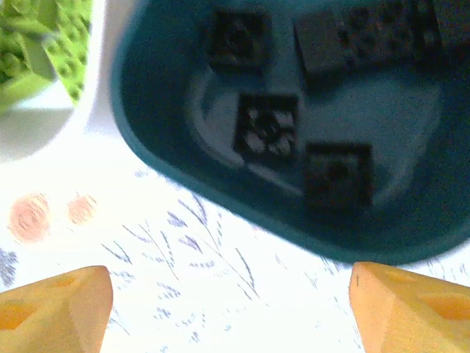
1. Should the gripper move down or up in the image if it needs to close in on the lime green lego located at 29,5?
Up.
2. If the lime green lego located at 29,5 marks the destination, how far should the dark teal tray located at 425,122 travel left/right, up/down and forward/back as the camera sees it?
24.1 centimeters left / 8.5 centimeters up / 4.6 centimeters forward.
